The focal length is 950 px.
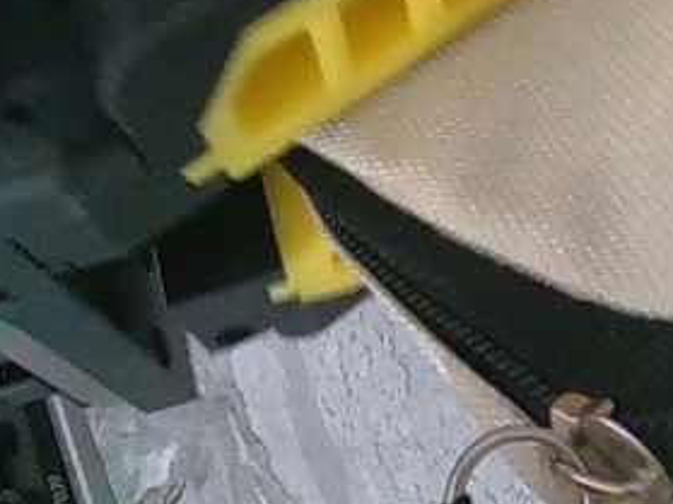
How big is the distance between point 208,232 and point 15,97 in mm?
47

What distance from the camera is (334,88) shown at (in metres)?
0.09

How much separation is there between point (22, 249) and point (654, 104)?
6.3cm

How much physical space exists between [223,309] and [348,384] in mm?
107

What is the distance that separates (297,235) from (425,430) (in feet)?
0.32

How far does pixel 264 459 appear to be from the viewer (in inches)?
10.14

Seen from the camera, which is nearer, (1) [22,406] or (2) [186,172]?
(2) [186,172]

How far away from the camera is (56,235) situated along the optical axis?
91 mm

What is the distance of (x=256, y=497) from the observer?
25.8cm

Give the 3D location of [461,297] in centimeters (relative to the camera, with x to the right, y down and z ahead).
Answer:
(1.3, 0.5, 9.3)

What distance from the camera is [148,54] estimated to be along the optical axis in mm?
77

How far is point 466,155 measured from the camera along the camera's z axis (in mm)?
97

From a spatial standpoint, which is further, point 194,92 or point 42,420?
point 42,420

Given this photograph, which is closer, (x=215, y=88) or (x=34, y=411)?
(x=215, y=88)

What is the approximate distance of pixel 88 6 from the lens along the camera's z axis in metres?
0.08

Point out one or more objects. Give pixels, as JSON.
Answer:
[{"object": "small silver ring", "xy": [536, 497]}]

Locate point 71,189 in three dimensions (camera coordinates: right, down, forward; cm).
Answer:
(-2.3, -0.5, 8.4)

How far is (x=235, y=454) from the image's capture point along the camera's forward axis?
0.27 metres
